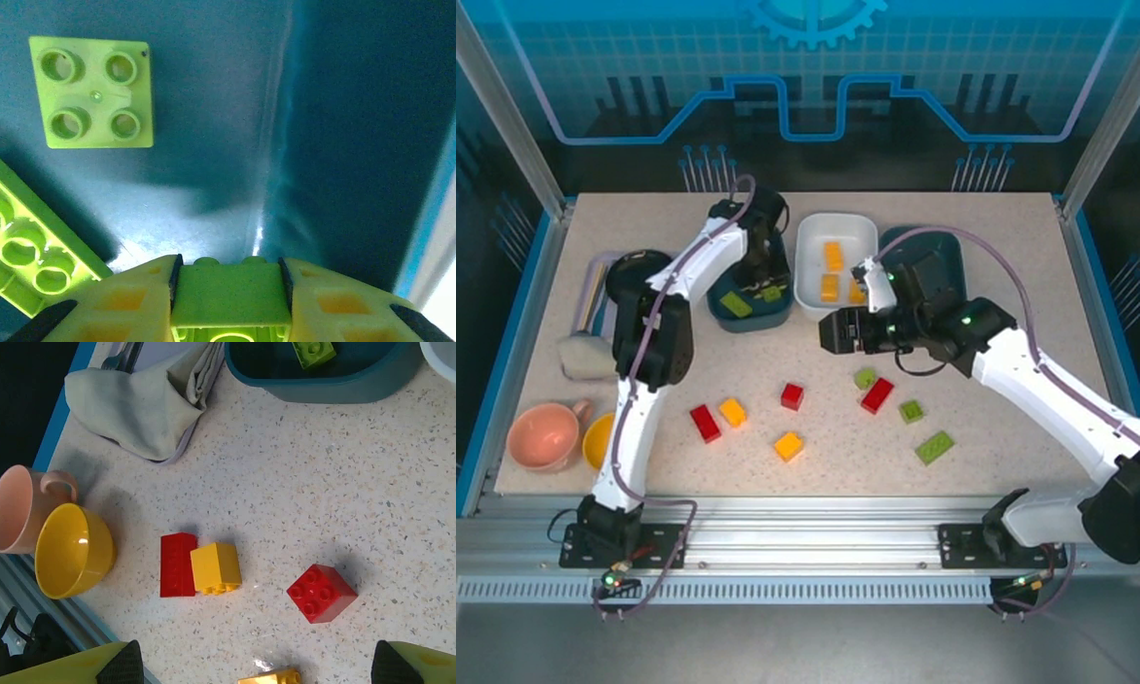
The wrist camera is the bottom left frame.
the long red lego located at column 177, row 564 L/R ... Left.
left or right the cloth located at column 148, row 403 ... Left.
